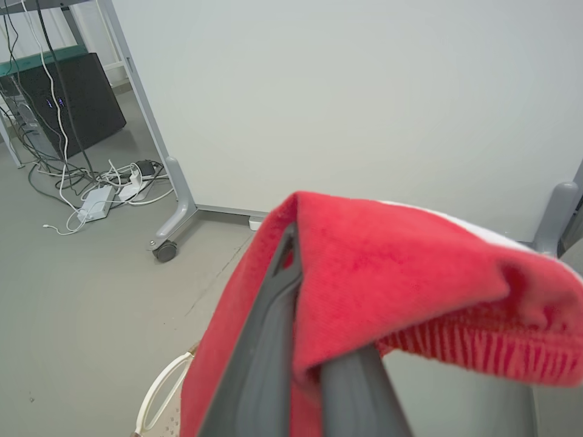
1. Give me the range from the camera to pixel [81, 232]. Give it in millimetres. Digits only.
1047
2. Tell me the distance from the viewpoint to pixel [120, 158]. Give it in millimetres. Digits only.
1582
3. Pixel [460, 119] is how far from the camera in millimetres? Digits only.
531
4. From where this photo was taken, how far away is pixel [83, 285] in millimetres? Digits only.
839
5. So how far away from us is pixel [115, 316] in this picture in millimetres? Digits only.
733
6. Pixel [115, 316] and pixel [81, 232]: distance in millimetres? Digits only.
474
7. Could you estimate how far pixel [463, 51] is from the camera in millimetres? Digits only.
467
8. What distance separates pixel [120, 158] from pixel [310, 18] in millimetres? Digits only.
1408
